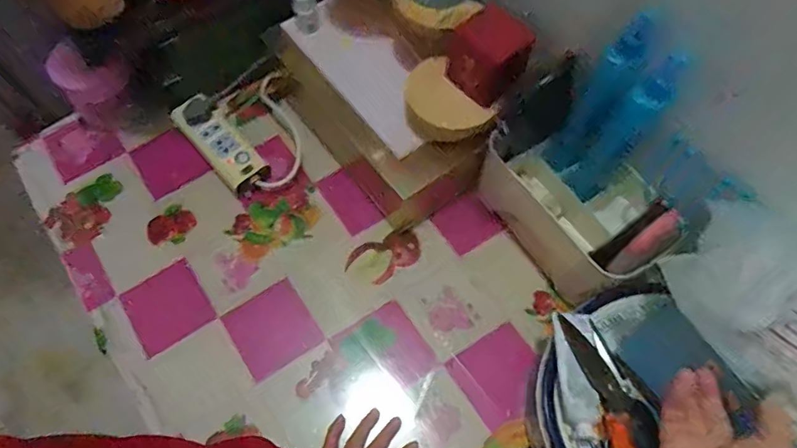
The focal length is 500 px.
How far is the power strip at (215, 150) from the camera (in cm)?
68.9
